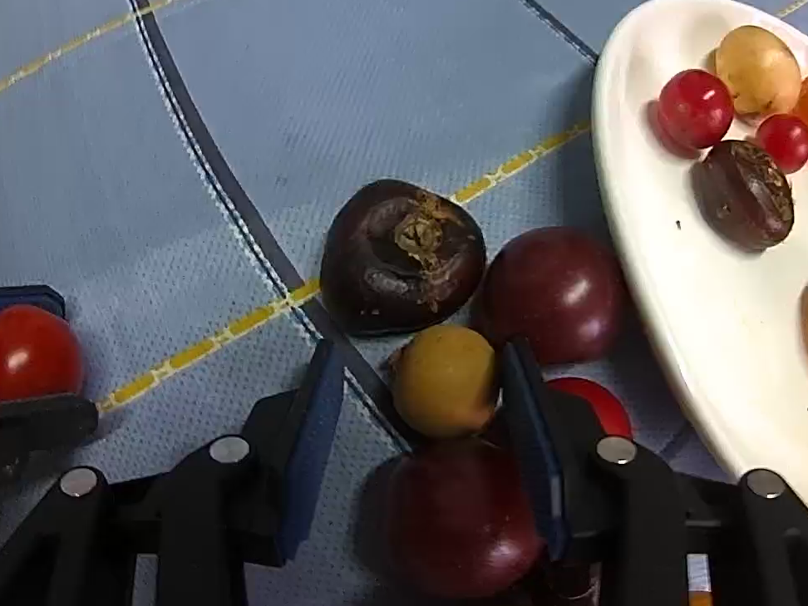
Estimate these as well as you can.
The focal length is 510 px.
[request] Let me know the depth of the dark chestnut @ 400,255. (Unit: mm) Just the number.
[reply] 133
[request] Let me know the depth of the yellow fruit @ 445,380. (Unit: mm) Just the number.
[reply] 116
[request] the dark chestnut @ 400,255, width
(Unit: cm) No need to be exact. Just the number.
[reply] 5
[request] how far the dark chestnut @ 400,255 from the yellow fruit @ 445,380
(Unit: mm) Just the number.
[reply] 35
